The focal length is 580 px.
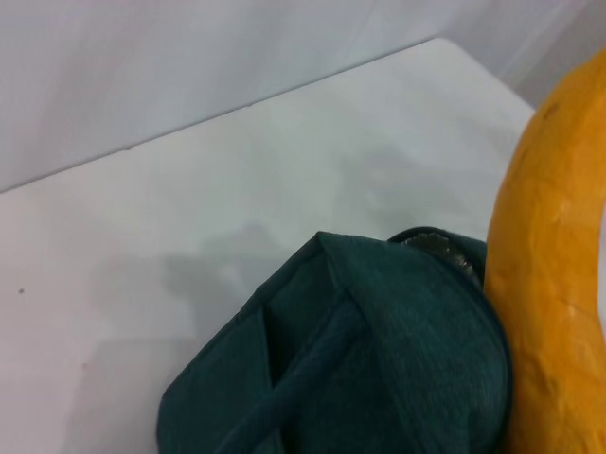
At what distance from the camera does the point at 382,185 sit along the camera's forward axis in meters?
0.523

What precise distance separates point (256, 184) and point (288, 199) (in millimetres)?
28

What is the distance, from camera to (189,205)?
42.2 centimetres

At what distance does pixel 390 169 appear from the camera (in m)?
0.543

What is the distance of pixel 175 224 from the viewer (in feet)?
1.334

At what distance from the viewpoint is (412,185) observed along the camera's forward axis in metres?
0.541

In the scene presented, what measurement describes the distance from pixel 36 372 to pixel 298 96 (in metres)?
0.345

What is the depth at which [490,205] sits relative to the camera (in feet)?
1.865

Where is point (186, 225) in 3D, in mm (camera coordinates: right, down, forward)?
(-79, -3, 410)

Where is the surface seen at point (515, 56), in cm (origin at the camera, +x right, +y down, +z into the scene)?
(43.2, -34.4, 115.2)

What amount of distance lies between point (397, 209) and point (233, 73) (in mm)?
184

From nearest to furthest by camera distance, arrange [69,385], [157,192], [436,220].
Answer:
1. [69,385]
2. [157,192]
3. [436,220]

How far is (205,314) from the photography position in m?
0.374

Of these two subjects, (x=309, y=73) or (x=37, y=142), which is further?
(x=309, y=73)

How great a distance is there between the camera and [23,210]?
0.366m

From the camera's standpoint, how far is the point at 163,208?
41.1 centimetres

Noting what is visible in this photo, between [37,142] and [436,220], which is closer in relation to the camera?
[37,142]

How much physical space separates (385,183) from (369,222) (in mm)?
57

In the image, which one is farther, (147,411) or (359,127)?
(359,127)

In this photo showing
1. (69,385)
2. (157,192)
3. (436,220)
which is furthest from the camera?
(436,220)

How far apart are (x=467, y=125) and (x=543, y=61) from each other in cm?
82.3

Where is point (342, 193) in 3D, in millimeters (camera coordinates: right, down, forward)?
(39, -31, 496)

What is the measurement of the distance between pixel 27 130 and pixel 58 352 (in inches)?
5.09
